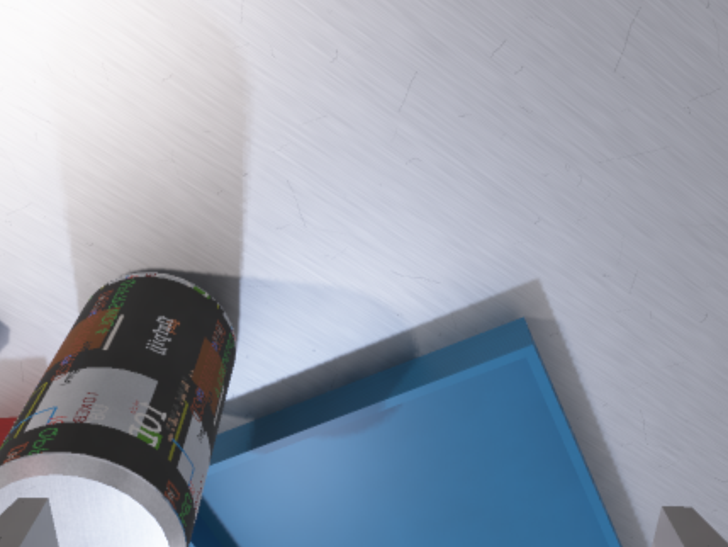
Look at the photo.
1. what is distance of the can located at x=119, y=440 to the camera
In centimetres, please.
24.7
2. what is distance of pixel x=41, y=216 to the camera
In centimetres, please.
33.1
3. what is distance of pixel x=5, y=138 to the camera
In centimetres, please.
31.7
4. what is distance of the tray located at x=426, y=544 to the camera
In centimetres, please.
40.5
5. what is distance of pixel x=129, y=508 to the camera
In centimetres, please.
24.0
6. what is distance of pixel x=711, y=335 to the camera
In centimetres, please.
35.5
